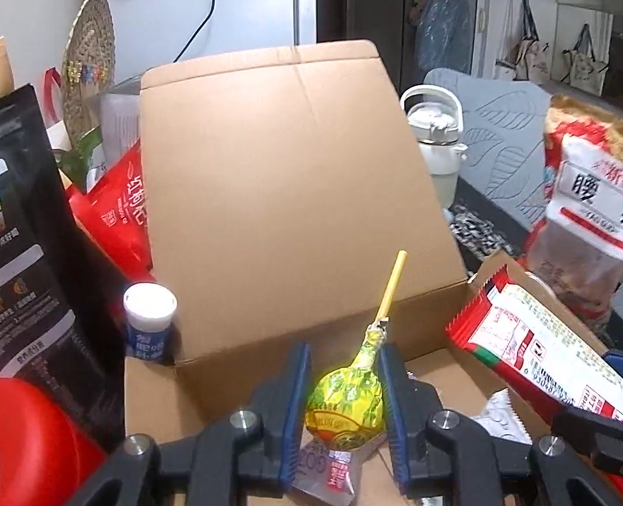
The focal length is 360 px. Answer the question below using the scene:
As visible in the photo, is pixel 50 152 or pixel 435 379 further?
pixel 435 379

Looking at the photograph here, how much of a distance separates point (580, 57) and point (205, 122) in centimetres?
251.3

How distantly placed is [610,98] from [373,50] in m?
2.532

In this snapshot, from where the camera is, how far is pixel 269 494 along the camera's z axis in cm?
6.7

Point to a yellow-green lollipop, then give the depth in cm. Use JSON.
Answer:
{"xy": [345, 404], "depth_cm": 9.7}

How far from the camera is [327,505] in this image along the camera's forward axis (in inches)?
8.08

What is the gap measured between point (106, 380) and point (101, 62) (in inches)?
18.50

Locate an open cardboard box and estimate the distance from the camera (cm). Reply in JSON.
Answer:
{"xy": [284, 193], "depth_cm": 25.5}

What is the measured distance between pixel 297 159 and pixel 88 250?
6.48 inches

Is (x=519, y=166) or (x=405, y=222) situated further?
(x=519, y=166)

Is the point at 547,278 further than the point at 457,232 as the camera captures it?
No

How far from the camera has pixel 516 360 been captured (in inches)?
4.40

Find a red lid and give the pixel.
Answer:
(30, 452)

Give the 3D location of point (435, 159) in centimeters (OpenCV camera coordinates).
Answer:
(16.9, -13.1, 45.7)

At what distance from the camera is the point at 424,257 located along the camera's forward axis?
0.870 ft

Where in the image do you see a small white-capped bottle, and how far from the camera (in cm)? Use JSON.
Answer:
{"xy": [149, 326], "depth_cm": 18.9}

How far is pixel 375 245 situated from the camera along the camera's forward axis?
0.851ft

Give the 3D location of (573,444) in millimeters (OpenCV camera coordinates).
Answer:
(97, 73, 92)

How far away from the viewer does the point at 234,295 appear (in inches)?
9.09

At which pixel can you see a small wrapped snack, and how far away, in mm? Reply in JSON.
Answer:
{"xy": [330, 475], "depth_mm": 196}

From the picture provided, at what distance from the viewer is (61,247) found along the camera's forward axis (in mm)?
174

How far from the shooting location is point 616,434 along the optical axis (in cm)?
7.5
